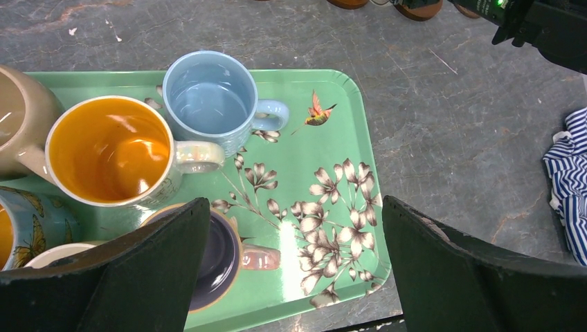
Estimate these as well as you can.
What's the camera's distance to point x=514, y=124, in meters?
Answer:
About 0.543m.
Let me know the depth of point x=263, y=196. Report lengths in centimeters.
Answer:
Roughly 37.6cm from the viewpoint.
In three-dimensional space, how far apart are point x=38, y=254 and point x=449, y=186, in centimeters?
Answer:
Around 50.6cm.
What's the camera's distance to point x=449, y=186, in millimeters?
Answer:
Its depth is about 473mm.
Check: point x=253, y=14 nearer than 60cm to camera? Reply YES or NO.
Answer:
YES
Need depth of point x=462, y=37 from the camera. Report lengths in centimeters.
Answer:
53.8cm.
